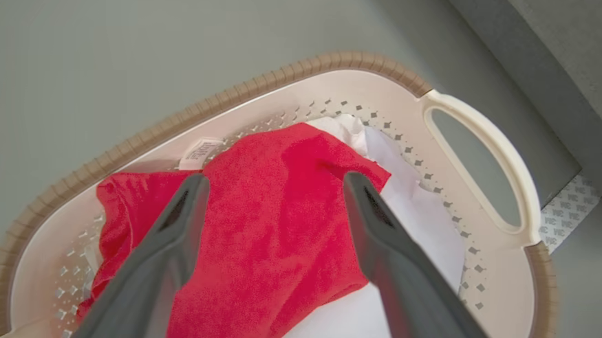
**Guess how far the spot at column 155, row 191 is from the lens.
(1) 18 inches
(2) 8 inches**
2

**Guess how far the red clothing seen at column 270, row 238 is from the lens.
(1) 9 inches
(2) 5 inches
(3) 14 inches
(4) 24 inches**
1

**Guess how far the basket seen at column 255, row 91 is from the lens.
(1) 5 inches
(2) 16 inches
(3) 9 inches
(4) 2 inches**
3

